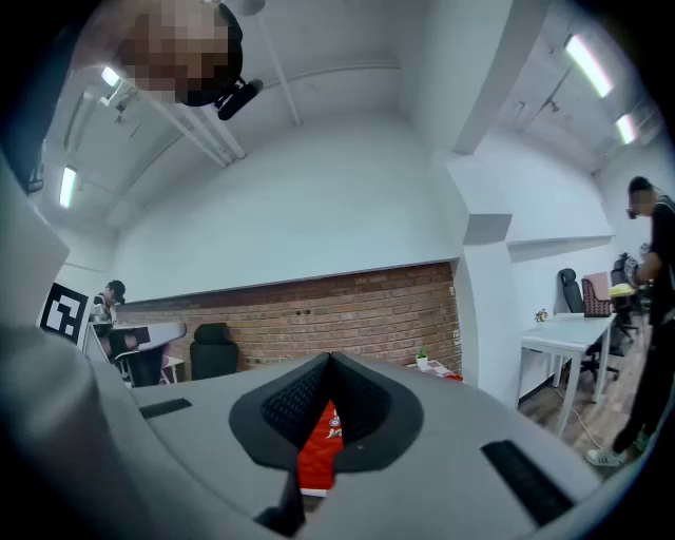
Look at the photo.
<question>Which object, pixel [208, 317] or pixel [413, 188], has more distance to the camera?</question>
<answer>pixel [208, 317]</answer>
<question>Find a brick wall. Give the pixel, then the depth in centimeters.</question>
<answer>[348, 306], 107.6 cm</answer>
